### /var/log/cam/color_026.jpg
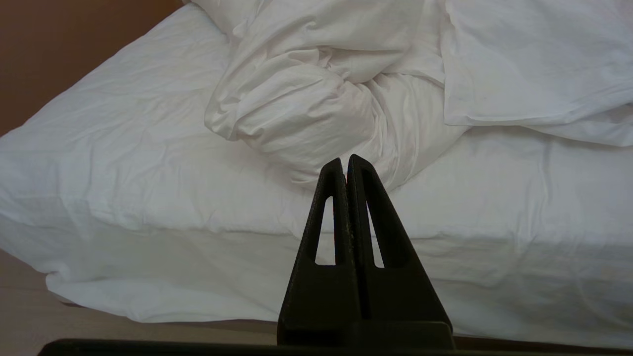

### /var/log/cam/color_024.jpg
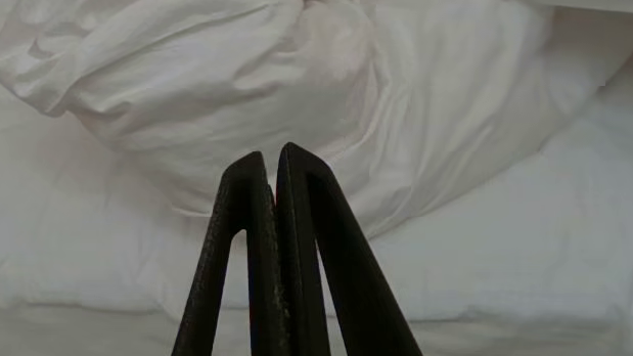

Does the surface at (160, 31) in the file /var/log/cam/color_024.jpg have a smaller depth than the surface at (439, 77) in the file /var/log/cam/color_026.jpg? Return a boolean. true
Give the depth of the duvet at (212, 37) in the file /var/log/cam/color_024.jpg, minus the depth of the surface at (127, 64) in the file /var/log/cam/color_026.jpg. -452 millimetres
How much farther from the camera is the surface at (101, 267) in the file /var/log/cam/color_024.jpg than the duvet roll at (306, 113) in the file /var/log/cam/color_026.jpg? 88 millimetres
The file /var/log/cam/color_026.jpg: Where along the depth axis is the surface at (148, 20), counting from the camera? 2084 millimetres
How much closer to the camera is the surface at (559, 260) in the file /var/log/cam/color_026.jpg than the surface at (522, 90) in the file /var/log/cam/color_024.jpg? 98 millimetres
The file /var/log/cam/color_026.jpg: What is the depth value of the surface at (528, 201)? 433 millimetres
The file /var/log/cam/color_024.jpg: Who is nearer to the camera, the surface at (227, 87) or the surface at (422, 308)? the surface at (227, 87)
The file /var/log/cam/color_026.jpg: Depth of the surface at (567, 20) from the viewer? 485 millimetres
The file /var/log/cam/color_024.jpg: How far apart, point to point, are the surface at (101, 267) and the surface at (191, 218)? 70 millimetres
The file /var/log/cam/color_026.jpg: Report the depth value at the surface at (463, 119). 479 millimetres
